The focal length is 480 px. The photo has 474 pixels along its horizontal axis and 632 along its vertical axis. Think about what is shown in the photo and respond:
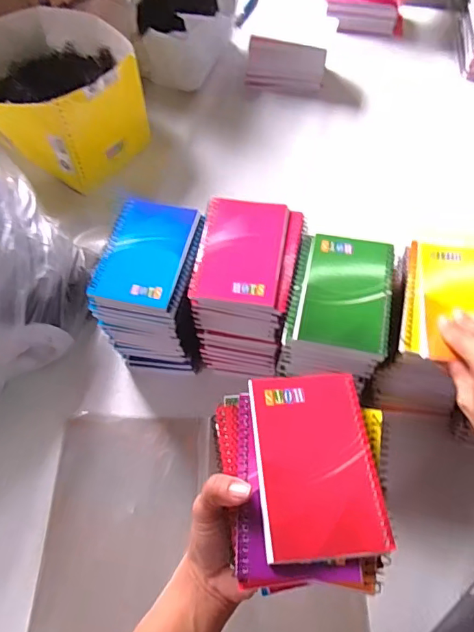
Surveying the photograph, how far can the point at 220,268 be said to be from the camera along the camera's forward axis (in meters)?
0.47

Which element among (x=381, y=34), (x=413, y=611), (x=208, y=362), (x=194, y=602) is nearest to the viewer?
(x=194, y=602)

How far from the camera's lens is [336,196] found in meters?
0.76

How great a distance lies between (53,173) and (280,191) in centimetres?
33.9

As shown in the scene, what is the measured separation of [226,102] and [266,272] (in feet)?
1.62

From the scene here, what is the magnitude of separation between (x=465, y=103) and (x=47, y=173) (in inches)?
27.33

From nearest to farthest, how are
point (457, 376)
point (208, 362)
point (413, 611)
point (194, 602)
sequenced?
point (194, 602) → point (457, 376) → point (413, 611) → point (208, 362)

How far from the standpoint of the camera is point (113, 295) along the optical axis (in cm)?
46.4

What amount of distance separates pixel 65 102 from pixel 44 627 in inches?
23.70

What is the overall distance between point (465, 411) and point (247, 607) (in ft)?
0.92

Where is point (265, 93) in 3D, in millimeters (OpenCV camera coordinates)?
(48, -382, 855)

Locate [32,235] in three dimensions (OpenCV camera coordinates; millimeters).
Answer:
(-233, -91, 542)

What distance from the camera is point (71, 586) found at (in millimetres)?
448

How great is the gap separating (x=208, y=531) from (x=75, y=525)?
216mm

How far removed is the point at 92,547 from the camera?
468mm

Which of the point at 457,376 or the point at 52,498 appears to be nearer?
the point at 457,376

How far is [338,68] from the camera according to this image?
0.86m

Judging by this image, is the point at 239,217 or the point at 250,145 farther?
the point at 250,145

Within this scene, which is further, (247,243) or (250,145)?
(250,145)

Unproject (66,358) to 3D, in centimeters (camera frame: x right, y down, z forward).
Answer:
(-21.3, 5.4, 58.8)

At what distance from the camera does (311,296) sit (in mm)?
454

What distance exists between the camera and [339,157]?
0.79 meters

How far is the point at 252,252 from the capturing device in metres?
0.48
